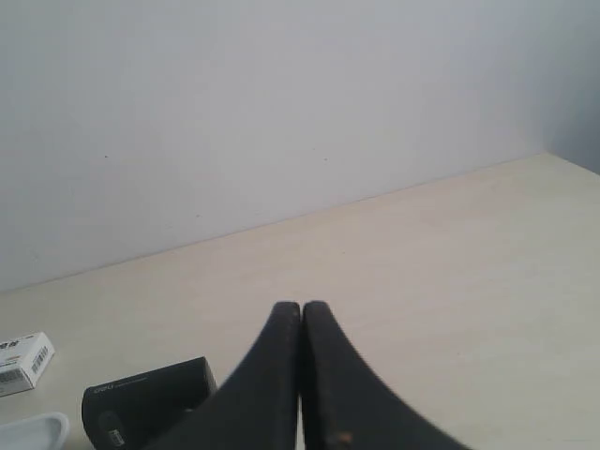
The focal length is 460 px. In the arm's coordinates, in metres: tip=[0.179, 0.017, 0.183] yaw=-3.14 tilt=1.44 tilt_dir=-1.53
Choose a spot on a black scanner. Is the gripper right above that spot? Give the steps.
Black scanner: pixel (129, 412)
Where the gripper would land: below the image
Gap right in the image ~ -0.172 m
Gap up in the image ~ 0.145 m
Image right, in the arm's axes = (cos(yaw), sin(yaw)) = (cos(-3.14), sin(-3.14)) = (-1.000, -0.002)
Image up, in the arm's axes = (-sin(yaw), cos(yaw)) = (0.002, -1.000)
Move = gap right * image right + gap up * image up = -0.172 * (-1.000, -0.002) + 0.145 * (0.002, -1.000) = (0.172, -0.145) m
Target = tip + move = (0.179, 0.017) + (0.172, -0.145) = (0.351, -0.128) m
Length of the move = sqrt(0.172**2 + (-0.145)**2) = 0.225 m
Lined up (within 0.02 m)? 0.225 >= 0.02, so no
